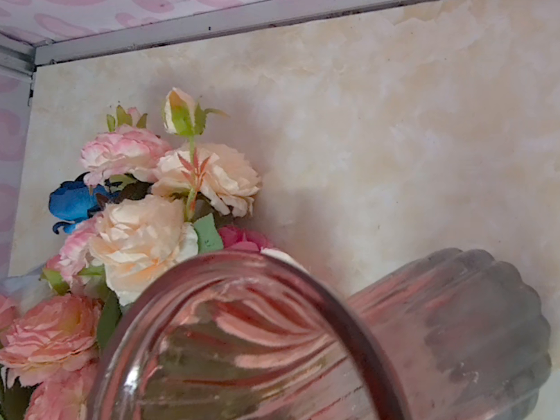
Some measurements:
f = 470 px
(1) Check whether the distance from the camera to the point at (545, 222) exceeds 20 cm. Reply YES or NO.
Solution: YES
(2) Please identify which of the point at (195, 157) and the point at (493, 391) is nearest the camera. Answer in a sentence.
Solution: Between the point at (195, 157) and the point at (493, 391), the lens is nearest to the point at (493, 391).
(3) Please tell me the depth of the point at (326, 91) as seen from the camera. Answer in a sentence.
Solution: The estimated depth of the point at (326, 91) from the camera is 37.3 cm.
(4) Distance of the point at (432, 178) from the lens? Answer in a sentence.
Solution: In this image, the depth of the point at (432, 178) is roughly 31.0 cm.
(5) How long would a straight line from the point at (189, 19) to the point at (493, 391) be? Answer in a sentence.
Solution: Taking depth into account, the point at (189, 19) and the point at (493, 391) are 43.3 cm apart.
